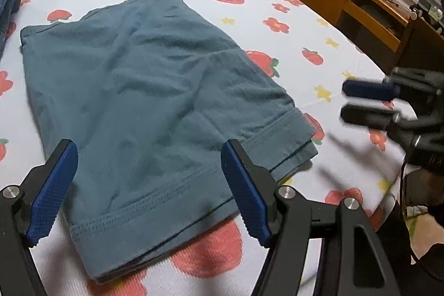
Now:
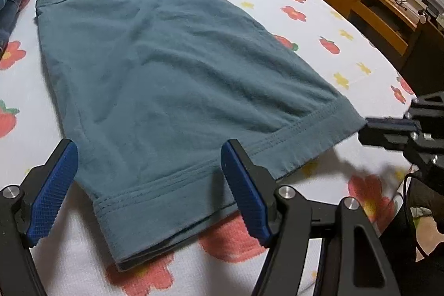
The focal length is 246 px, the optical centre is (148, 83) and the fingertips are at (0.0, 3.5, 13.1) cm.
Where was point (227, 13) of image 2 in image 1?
[203, 34]
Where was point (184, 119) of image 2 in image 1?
[155, 147]
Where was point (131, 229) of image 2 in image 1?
[103, 251]
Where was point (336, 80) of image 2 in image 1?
[317, 94]
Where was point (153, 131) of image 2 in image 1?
[126, 160]
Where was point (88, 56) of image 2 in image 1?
[69, 86]
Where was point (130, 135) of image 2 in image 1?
[105, 165]
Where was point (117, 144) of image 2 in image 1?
[92, 174]
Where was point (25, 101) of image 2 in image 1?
[13, 131]
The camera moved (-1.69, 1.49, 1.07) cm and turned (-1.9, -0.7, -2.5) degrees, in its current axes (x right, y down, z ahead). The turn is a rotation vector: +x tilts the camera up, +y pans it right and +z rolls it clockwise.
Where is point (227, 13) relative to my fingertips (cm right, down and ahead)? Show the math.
Same point in image 1: (203, 34)
Lens distortion: too large to triangulate
Estimated depth ≈ 23.1 cm
Right of the camera ≈ 8.0 cm
Down from the camera ≈ -7.1 cm
From the fingertips = (right, down, depth) − fingertips = (8.0, -7.1, 23.1) − (0.0, 3.5, 13.1) = (8.0, -10.6, 10.0) cm
Between the fingers? no
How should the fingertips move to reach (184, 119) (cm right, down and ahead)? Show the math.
Same point in image 1: (155, 147)
Lens distortion: small
With the camera's turn undone = (155, 147) rotated by (1.9, 0.7, 2.5) degrees = (155, 139)
Shift in x = 155 − 184 = -29 px
Pixels from centre = 155 − 148 = 7 px
Depth = (focal length × move right − pixels from centre × move ahead) / shift = (246 × (-1.69) − 7 × 1.07) / (-29) = (-415.74 − 7.49) / (-29) = -423.23 / (-29) = 14.6 cm
Right of the camera = (x − centre x) × depth / focal length = (184 − 148) × 14.6 / 246 = 2.1 cm
Down from the camera = (y − centre y) × depth / focal length = (119 − 83) × 14.6 / 246 = 2.1 cm
From the fingertips = (right, down, depth) − fingertips = (2.1, 2.1, 14.6) − (0.0, 3.5, 13.1) = (2.1, -1.4, 1.5) cm
Between the fingers? no
